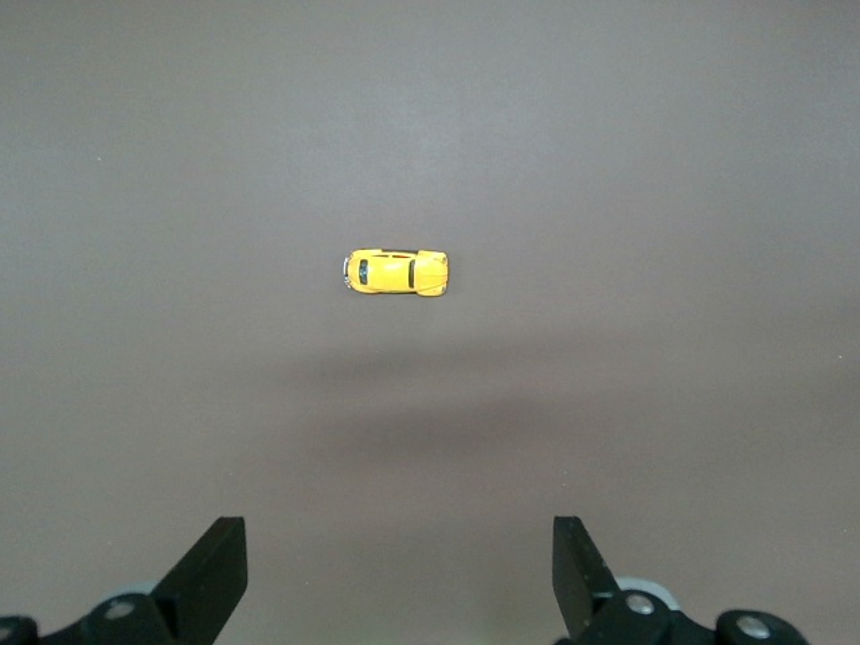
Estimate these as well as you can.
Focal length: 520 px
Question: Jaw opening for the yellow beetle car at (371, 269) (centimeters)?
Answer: 4.3

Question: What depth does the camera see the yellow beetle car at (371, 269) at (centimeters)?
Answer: 54.0

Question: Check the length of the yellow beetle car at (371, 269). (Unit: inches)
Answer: 4.3

